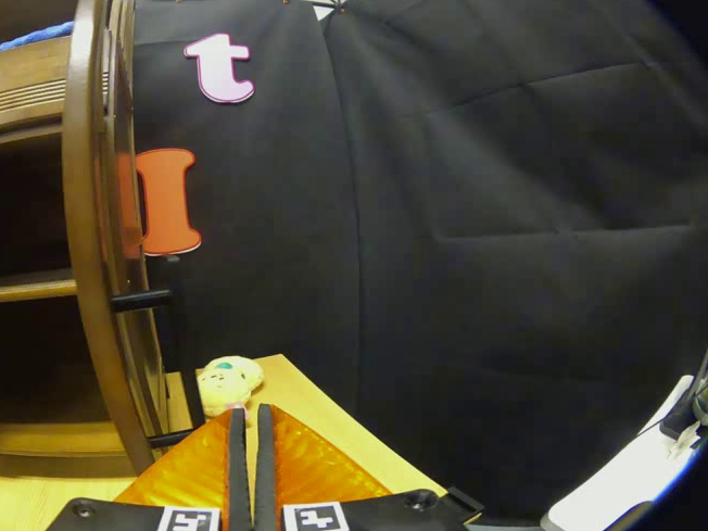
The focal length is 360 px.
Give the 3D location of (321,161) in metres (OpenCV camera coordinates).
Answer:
(-0.088, -0.375, 1.060)

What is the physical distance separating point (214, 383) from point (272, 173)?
700 mm

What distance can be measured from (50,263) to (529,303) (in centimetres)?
109.8

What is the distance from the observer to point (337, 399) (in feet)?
3.85

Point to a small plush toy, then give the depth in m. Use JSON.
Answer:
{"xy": [230, 381], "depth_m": 0.695}

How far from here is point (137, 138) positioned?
2.568ft

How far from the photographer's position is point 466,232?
84.4 cm

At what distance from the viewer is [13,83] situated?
0.671ft

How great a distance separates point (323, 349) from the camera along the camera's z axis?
1129 mm

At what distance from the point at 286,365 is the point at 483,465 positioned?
27.42 inches

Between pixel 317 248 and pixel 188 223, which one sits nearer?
pixel 188 223

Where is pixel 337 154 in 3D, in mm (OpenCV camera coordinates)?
(-38, -405, 1080)

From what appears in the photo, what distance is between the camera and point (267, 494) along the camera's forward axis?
0.07 metres

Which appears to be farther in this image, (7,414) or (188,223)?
(188,223)

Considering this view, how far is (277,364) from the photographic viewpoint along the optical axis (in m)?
1.00

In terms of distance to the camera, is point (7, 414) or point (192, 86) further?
point (192, 86)

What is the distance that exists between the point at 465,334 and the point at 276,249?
0.62 m

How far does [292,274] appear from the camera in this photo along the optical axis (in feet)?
3.48
